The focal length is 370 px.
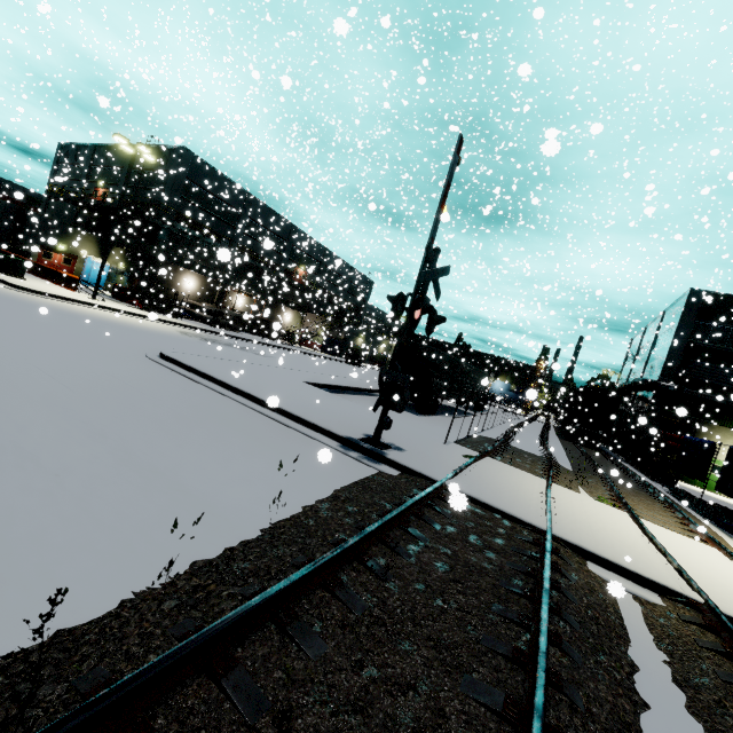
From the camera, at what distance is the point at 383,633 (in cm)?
332

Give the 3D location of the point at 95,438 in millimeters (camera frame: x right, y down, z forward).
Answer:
(-4053, 1071, 5484)

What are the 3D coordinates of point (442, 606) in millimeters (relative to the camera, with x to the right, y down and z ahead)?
(824, 2597, 3967)

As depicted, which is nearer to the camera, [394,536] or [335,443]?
[394,536]

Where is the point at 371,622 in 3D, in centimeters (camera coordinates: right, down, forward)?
(5, 238, 341)

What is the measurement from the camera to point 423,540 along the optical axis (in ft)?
17.4

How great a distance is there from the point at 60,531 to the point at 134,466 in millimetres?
1644

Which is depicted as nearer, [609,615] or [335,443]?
[609,615]

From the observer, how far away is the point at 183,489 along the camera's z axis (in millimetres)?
4809

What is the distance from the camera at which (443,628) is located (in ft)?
11.9

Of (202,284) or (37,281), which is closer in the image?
(37,281)

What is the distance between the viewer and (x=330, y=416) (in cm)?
1099

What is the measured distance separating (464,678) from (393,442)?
23.3ft

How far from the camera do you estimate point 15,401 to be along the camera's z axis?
5.87 meters

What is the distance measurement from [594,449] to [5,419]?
121 ft

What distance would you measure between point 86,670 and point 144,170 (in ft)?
148

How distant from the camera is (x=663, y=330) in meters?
35.0

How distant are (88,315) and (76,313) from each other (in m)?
0.58

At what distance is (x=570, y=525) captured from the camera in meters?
7.78

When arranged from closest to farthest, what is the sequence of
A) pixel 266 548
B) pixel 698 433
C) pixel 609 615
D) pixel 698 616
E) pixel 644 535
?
pixel 266 548
pixel 609 615
pixel 698 616
pixel 644 535
pixel 698 433

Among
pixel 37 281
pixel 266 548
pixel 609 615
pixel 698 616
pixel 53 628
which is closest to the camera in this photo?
pixel 53 628

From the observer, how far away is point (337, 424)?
10203 mm

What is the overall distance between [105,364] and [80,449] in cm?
582
